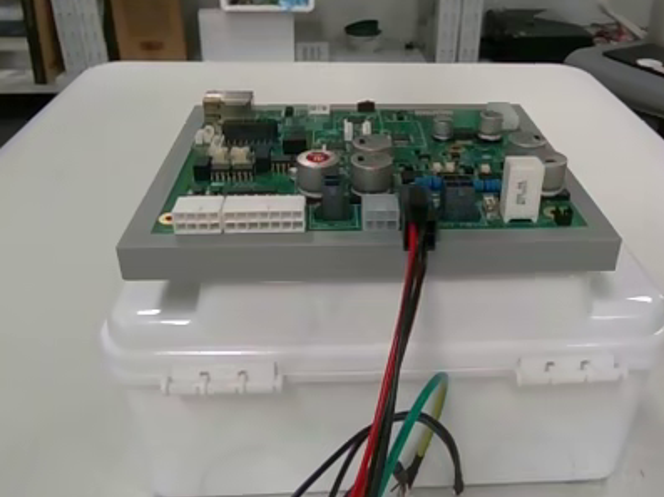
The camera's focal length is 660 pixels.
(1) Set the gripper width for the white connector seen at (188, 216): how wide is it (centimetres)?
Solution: 1.8
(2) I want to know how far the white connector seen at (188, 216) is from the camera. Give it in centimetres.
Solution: 25.6
